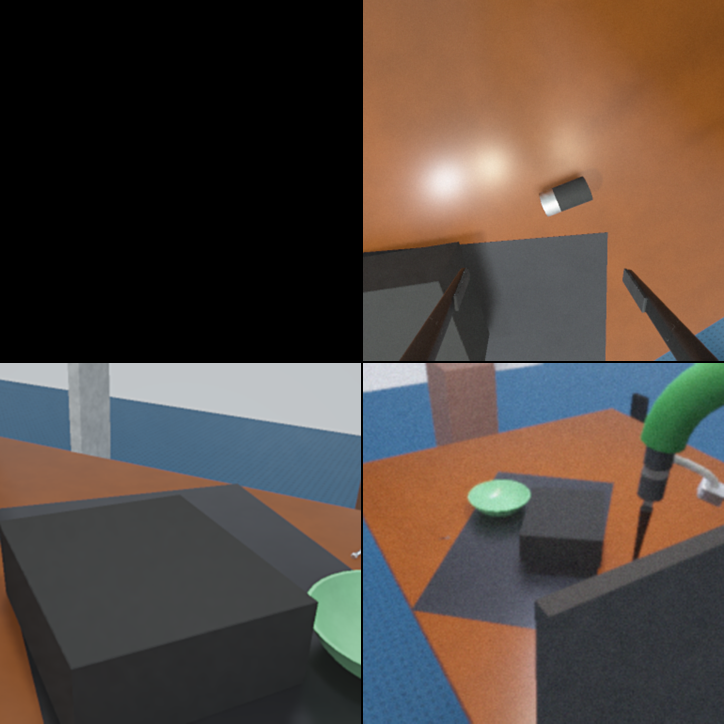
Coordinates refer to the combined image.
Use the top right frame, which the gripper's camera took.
What is the distance between the camera and the box at (381, 307)?
A) 10 inches
B) 5 inches
A)
How far does the camera sit from pixel (473, 9)?
A) 9 inches
B) 18 inches
C) 4 inches
A)
How far does the camera sit from the battery at (565, 197)?
A) 6 inches
B) 19 inches
C) 11 inches
C)
